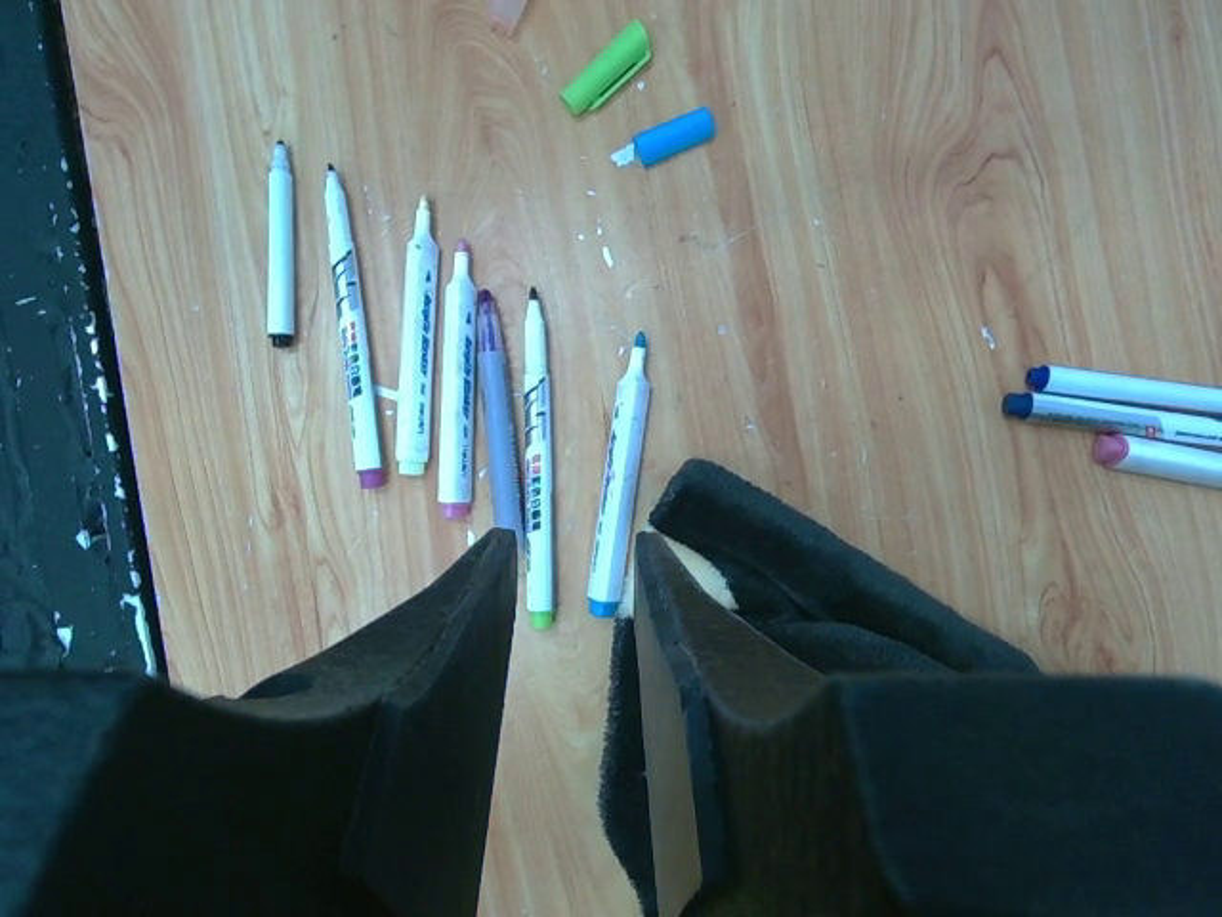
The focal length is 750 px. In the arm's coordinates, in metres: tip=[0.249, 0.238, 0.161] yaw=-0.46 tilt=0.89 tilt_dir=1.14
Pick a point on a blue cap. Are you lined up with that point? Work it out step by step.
Blue cap: at (663, 142)
Spot straight below the gripper: (603, 513)
Error right in the picture ~ 0.023 m
Error up in the picture ~ 0.144 m
Picture right, in the arm's axes = (cos(yaw), sin(yaw)) = (cos(-0.46), sin(-0.46)) = (0.896, -0.444)
Picture up, in the arm's axes = (-sin(yaw), cos(yaw)) = (0.444, 0.896)
Move = error right * picture right + error up * picture up = 0.023 * (0.896, -0.444) + 0.144 * (0.444, 0.896) = (0.085, 0.119) m
New position = tip + move = (0.249, 0.238) + (0.085, 0.119) = (0.334, 0.357) m
Distance to move = sqrt(0.085**2 + 0.119**2) = 0.146 m
Lined up (within 0.02 m)? 0.146 >= 0.02, so no
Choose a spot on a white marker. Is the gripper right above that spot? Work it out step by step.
White marker: at (613, 530)
Spot straight below the gripper: (603, 513)
Error right in the picture ~ 0.004 m
Error up in the picture ~ -0.007 m
Picture right, in the arm's axes = (cos(yaw), sin(yaw)) = (cos(-0.46), sin(-0.46)) = (0.896, -0.444)
Picture up, in the arm's axes = (-sin(yaw), cos(yaw)) = (0.444, 0.896)
Move = error right * picture right + error up * picture up = 0.004 * (0.896, -0.444) + (-0.007) * (0.444, 0.896) = (0.000, -0.008) m
New position = tip + move = (0.249, 0.238) + (0.000, -0.008) = (0.249, 0.230) m
Distance to move = sqrt(0.000**2 + (-0.008)**2) = 0.008 m
Lined up (within 0.02 m)? 0.008 < 0.02, so yes
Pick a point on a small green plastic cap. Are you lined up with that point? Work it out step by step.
Small green plastic cap: at (625, 56)
Spot straight below the gripper: (603, 513)
Error right in the picture ~ 0.009 m
Error up in the picture ~ 0.178 m
Picture right, in the arm's axes = (cos(yaw), sin(yaw)) = (cos(-0.46), sin(-0.46)) = (0.896, -0.444)
Picture up, in the arm's axes = (-sin(yaw), cos(yaw)) = (0.444, 0.896)
Move = error right * picture right + error up * picture up = 0.009 * (0.896, -0.444) + 0.178 * (0.444, 0.896) = (0.087, 0.155) m
New position = tip + move = (0.249, 0.238) + (0.087, 0.155) = (0.336, 0.393) m
Distance to move = sqrt(0.087**2 + 0.155**2) = 0.178 m
Lined up (within 0.02 m)? 0.178 >= 0.02, so no
